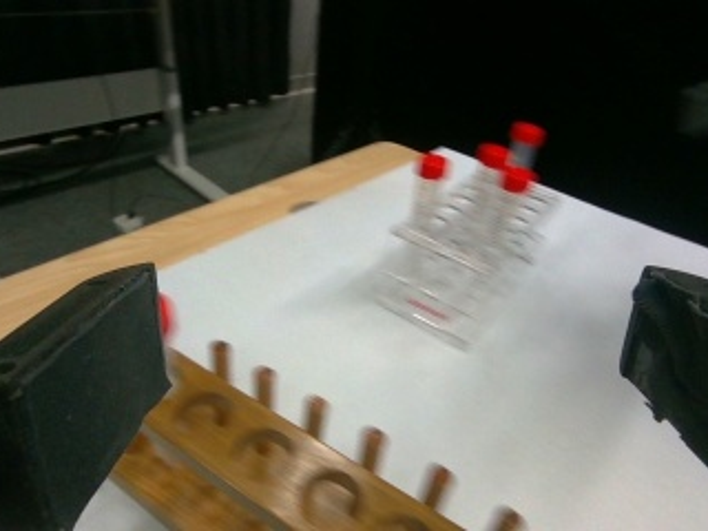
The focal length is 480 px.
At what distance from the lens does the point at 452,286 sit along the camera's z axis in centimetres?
34.3

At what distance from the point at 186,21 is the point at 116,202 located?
0.96m

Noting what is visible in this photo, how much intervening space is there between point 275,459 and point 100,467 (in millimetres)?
119

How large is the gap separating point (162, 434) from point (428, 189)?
222 mm

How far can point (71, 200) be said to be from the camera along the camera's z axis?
5.333ft

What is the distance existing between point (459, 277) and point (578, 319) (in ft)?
0.45

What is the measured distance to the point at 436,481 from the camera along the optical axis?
19.2 centimetres

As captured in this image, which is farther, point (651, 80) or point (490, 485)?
point (651, 80)

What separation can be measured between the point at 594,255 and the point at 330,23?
119.3 cm

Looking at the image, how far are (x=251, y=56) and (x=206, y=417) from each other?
2519 millimetres

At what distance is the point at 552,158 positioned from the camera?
1.12m

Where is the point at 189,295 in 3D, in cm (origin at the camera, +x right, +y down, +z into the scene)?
(-13.0, 2.4, 37.7)

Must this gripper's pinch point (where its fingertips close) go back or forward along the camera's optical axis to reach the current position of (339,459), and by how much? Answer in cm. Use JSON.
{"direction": "forward", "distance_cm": 6.8}

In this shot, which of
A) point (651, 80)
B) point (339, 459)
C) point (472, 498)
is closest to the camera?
point (339, 459)

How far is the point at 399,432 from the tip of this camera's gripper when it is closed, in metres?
0.21

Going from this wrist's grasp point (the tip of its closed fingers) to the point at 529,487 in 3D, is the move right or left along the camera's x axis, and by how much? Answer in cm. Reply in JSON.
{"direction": "right", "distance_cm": 9.2}

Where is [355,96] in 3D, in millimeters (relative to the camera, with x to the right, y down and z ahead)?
(3, -541, 1536)

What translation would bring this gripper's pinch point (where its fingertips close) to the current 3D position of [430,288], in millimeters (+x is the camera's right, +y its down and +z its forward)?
(48, 9, 242)

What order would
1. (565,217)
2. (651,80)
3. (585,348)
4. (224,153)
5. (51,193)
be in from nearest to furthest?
(585,348), (565,217), (651,80), (51,193), (224,153)

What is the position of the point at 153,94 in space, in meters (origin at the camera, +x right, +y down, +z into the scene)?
(-0.704, -0.603, 1.675)

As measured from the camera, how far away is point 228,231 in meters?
0.49

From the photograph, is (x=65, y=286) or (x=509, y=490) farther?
(x=65, y=286)

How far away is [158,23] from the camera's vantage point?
5.068 ft

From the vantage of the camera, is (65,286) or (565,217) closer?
(65,286)

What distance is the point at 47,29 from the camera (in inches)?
64.19

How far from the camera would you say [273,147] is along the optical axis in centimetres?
216.2

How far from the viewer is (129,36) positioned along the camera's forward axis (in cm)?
185.1
